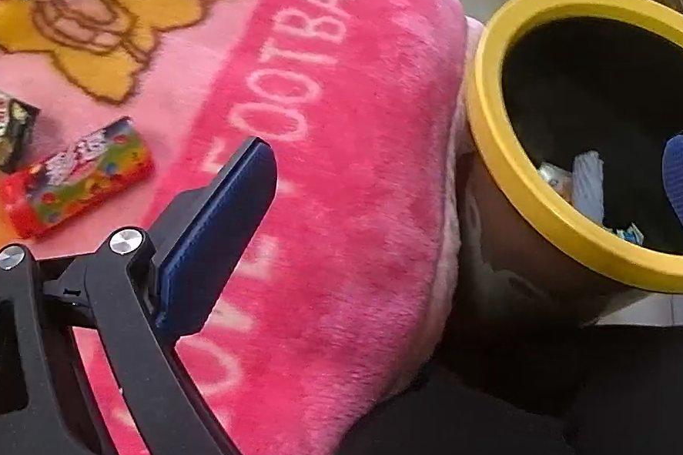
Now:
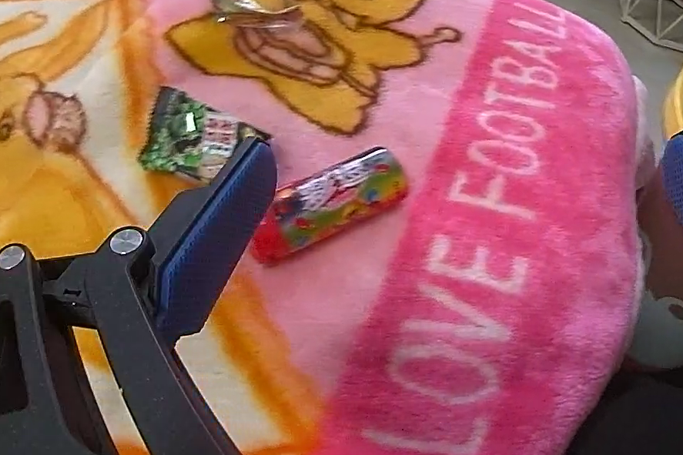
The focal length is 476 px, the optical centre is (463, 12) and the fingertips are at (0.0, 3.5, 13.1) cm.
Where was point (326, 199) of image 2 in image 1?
[68, 173]
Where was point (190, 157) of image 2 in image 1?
out of view
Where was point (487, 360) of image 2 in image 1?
[226, 349]
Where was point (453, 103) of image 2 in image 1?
[224, 63]
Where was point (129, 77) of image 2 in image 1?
out of view
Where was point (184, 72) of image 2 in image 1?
out of view
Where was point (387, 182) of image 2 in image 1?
[126, 154]
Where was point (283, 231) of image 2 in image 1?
[34, 206]
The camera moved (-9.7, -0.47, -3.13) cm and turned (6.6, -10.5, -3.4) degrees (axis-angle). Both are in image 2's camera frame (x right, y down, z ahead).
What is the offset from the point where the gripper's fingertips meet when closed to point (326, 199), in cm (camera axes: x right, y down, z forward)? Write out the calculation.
Same point in image 1: (68, 173)
Lens distortion: too large to triangulate
Depth: about 21.4 cm
Right of the camera: about -6.7 cm
Down from the camera: about 9.2 cm
Offset = (right, down, depth) - fingertips = (-6.7, 9.2, 21.4) - (0.0, 3.5, 13.1) = (-6.7, 5.7, 8.3) cm
Would the fingertips close on that exact spot? no
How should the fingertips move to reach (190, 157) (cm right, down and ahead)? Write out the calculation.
Same point in image 1: out of view, so can't triangulate
Depth: about 21.7 cm
Right of the camera: about -14.7 cm
Down from the camera: about 7.8 cm
Offset = (right, down, depth) - fingertips = (-14.7, 7.8, 21.7) - (0.0, 3.5, 13.1) = (-14.7, 4.3, 8.6) cm
Would the fingertips close on that exact spot? no
